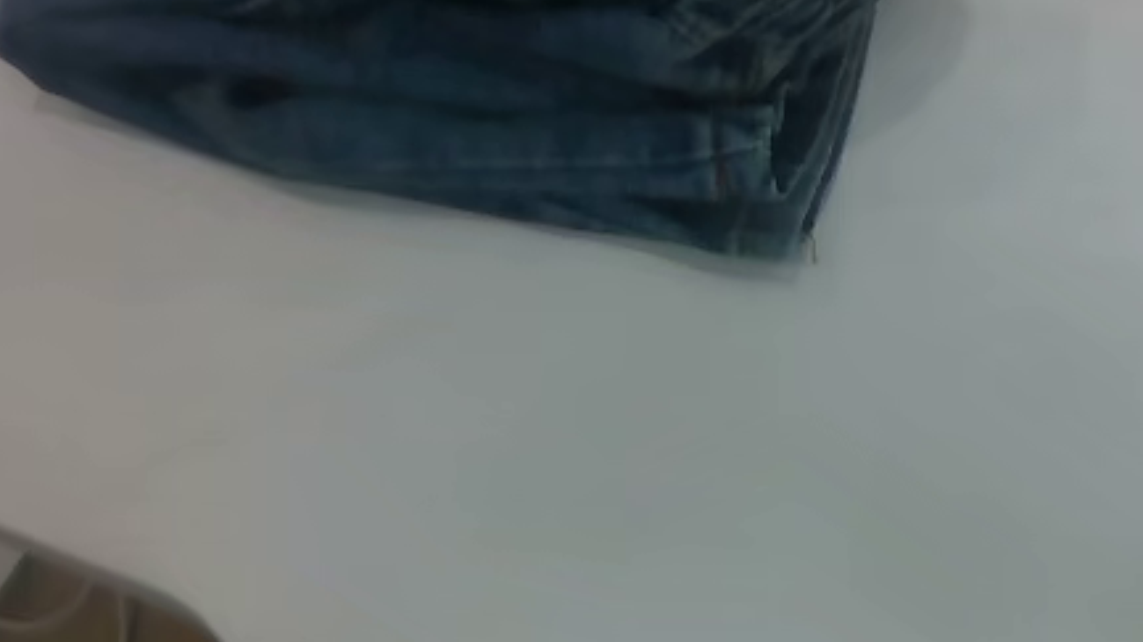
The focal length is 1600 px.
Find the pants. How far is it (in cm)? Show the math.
Pixel: (479, 46)
Opposite edges: (25, 75), (861, 75)
Apparent size = 861 − 25 = 836 px
Real size ≈ 25.2 cm
Distance = focal length × real size / apparent size = 1600 × 25.2 / 836 = 48.2 cm
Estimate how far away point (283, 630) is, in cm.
42.3
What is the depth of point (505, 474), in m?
0.441
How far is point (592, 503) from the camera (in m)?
0.436
